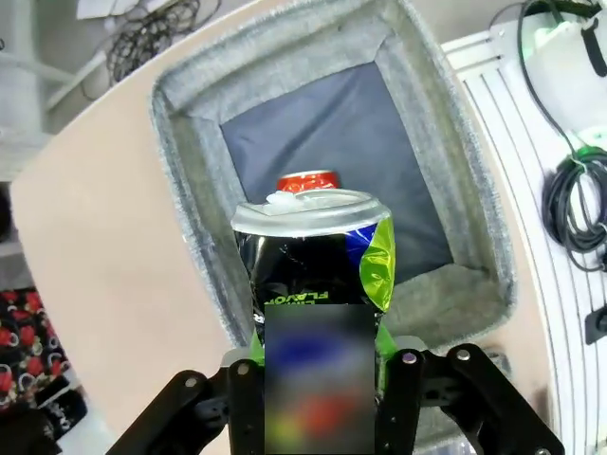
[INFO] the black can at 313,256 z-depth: 10.5 centimeters
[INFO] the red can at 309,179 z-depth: 26.3 centimeters
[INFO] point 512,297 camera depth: 21.4 centimeters
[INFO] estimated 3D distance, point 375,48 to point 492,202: 17.4 centimeters
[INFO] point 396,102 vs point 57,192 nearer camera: point 396,102
